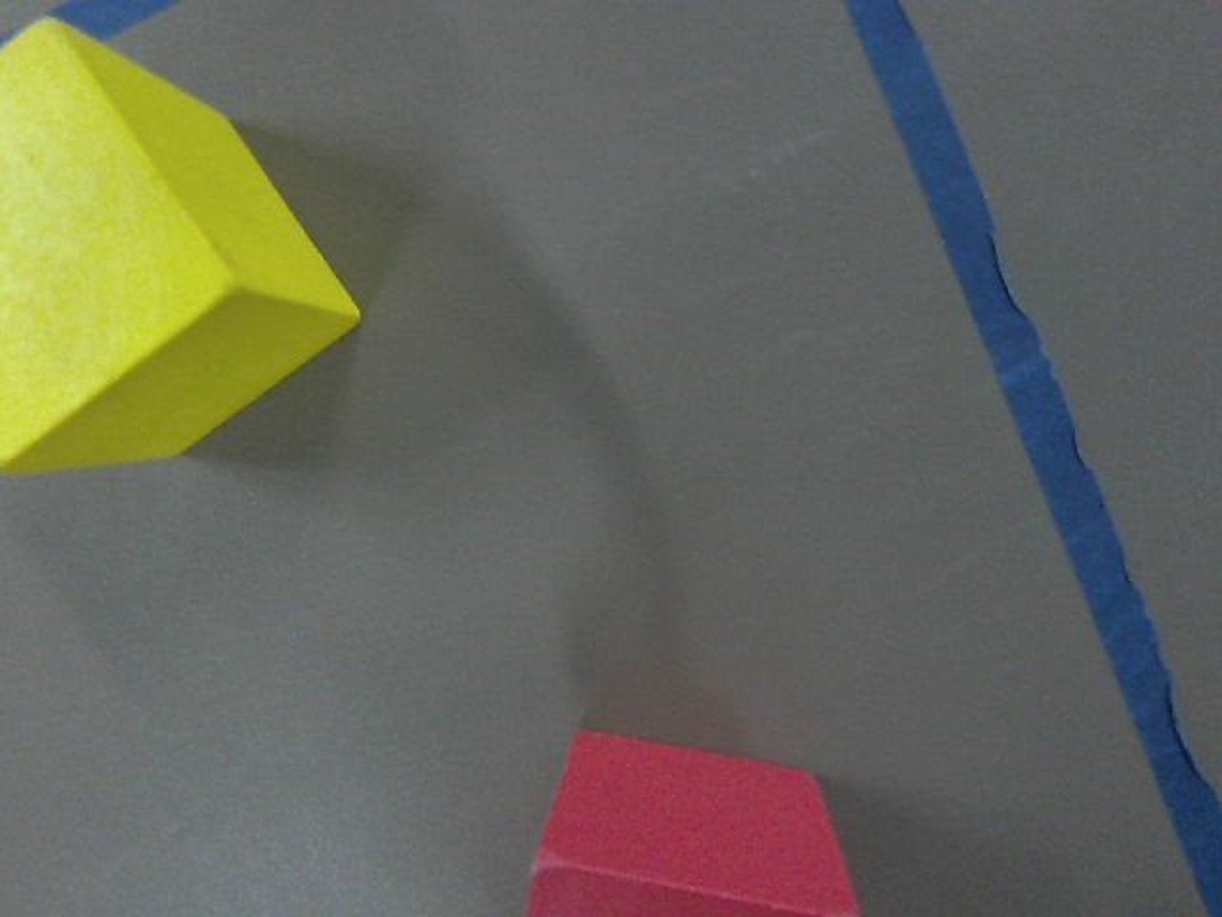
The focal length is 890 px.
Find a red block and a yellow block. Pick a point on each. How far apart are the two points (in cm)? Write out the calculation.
Red block: pixel (690, 826), depth ≈ 15.0 cm
Yellow block: pixel (134, 285), depth ≈ 12.8 cm
Offset across the image ≈ 12.0 cm
Depth offset = 15.0 − 12.8 = 2.2 cm
Distance = √(offset across the image² + depth offset²) = √(12.0² + 2.2²) = 12.2 cm
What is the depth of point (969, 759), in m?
0.177
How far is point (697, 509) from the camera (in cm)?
17.6
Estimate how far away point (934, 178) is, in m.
0.167
